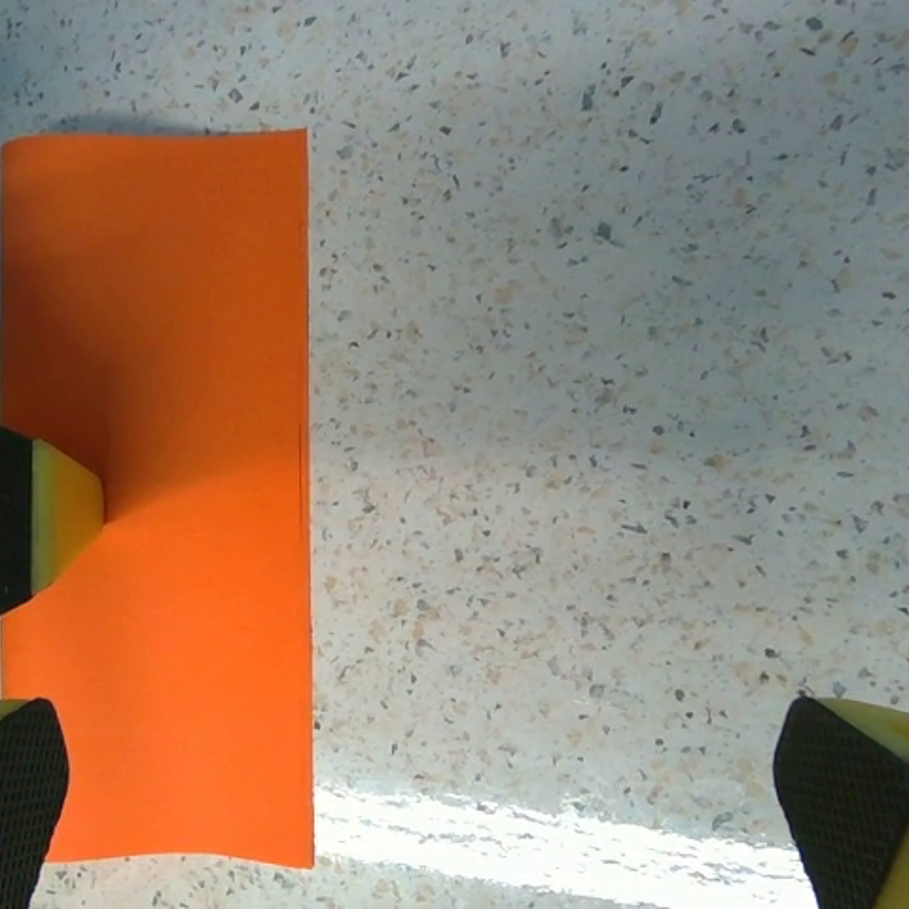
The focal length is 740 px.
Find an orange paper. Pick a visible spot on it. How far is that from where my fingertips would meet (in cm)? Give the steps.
Where the fingertips would meet: pixel (419, 737), depth ≈ 9.3 cm
Orange paper: pixel (154, 254), depth ≈ 21.3 cm
Forward = object depth − fingertip depth = 21.3 − 9.3 = 12.0 cm
Right of the fingertips ≈ -7.5 cm
Down from the fingertips ≈ -9.5 cm
Total distance = √(forward² + right² + down²) = √(12.0² + (-7.5)² + (-9.5)²) = 17.0 cm
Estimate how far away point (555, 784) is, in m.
0.173
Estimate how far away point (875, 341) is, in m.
0.151
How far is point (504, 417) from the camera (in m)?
0.178
